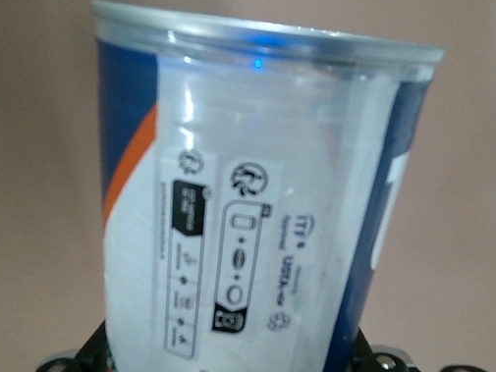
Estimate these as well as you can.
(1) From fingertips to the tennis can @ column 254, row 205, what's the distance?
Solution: The gap is 4.1in.
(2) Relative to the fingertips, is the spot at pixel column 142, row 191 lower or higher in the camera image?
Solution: In the camera image, the spot at pixel column 142, row 191 appears higher than the fingertips.
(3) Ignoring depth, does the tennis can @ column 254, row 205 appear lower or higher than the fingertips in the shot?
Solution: In the shot, the tennis can @ column 254, row 205 appears higher than the fingertips.
